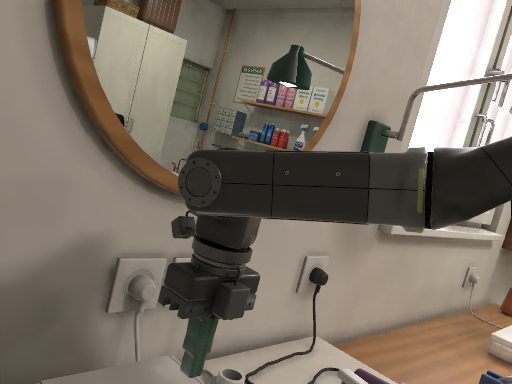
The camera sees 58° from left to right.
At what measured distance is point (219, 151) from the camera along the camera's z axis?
0.44 meters

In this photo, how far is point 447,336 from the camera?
4.812ft

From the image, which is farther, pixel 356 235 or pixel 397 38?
pixel 356 235

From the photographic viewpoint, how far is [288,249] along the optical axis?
3.114 ft

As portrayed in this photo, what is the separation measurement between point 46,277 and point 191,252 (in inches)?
9.17

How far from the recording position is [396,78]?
1074mm

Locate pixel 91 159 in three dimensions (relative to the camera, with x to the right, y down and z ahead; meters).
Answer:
(-0.212, -0.042, 0.601)

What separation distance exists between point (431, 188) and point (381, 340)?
3.354ft

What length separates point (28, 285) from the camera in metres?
0.58

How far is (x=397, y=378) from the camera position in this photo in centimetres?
106.3

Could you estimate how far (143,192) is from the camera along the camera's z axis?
669 millimetres

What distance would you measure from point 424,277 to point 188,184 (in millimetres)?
1256

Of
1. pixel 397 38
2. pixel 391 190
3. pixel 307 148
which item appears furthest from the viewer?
pixel 397 38

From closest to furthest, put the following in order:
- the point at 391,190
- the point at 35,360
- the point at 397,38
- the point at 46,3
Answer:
the point at 391,190 < the point at 46,3 < the point at 35,360 < the point at 397,38

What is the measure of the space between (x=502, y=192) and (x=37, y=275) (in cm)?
53.1

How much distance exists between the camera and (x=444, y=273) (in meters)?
1.62

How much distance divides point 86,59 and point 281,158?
0.28m

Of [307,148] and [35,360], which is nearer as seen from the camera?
[35,360]

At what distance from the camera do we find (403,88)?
3.632 feet

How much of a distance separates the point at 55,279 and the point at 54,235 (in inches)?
2.42

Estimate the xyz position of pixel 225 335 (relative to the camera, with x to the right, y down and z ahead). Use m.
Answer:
(-0.058, 0.271, 0.879)

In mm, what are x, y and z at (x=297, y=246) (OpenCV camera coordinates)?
(86, 113, 968)

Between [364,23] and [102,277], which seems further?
[364,23]
